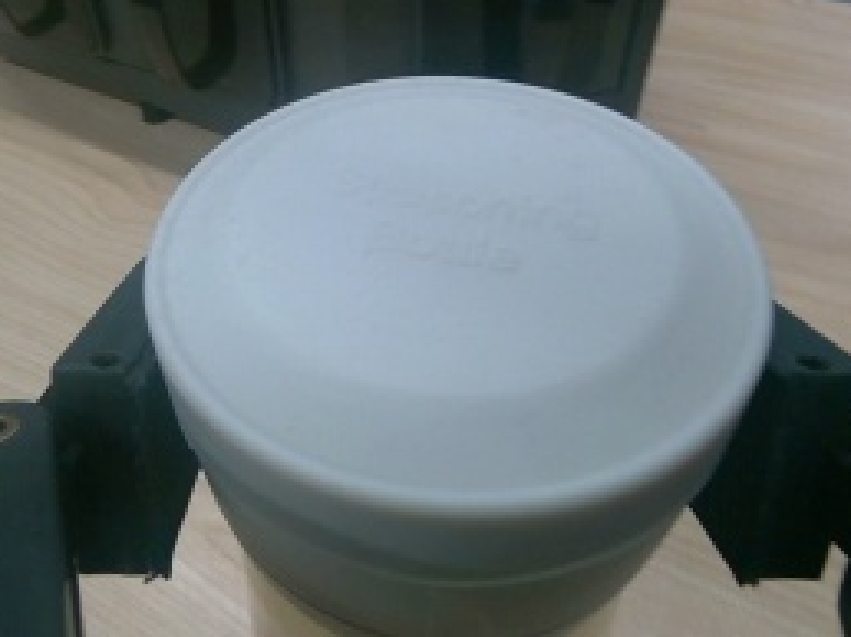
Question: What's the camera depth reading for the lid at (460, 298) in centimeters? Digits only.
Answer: 7.0

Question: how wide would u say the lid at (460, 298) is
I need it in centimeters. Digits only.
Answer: 6.1

